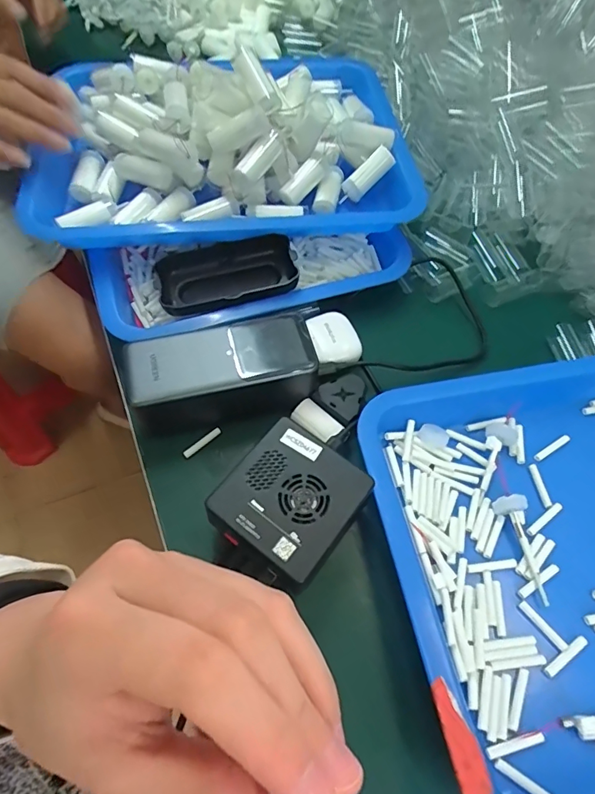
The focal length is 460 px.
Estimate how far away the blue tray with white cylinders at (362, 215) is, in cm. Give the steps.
Edges: (17, 198), (425, 185)
True size ≈ 36.6 cm
Size in pixels = sqrt((425 - 17)^2 + (198 - 185)^2) = 408 px
Depth = focal length * true size / size in pixels = 460 * 36.6 / 408 = 41.3 cm
